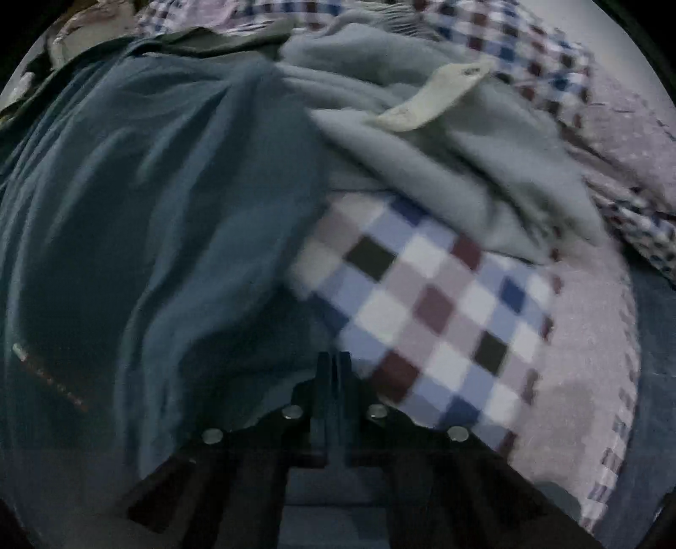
From the lens, the spot at column 542, row 231 is about 6.7 in away.
When the spot at column 396, row 142 and the spot at column 303, row 434 are compared by distance to the camera, the closer is the spot at column 303, row 434.
From the viewpoint of this photo, the spot at column 186, row 155 is 4.8 in away.
The spot at column 386, row 307 appears at a camera distance of 5.7 in.
The depth at the spot at column 278, row 344 is 5.0 in.
